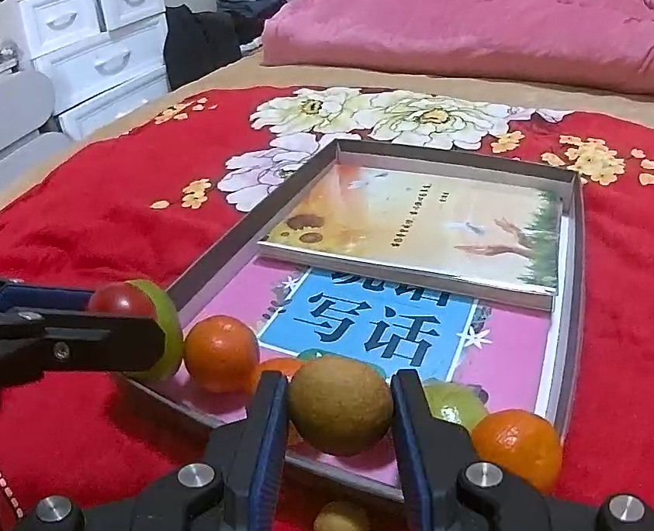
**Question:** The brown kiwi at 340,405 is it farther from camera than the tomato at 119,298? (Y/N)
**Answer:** N

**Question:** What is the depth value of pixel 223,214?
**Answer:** 38.6 cm

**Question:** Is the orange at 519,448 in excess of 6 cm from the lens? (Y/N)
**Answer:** Y

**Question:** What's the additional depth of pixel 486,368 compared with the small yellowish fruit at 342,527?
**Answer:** 6.9 cm

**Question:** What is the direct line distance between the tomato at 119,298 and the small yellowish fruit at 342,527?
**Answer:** 12.4 cm

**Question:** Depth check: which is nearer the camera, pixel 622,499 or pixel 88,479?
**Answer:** pixel 622,499

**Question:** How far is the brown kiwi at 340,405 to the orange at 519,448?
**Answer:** 7.7 cm

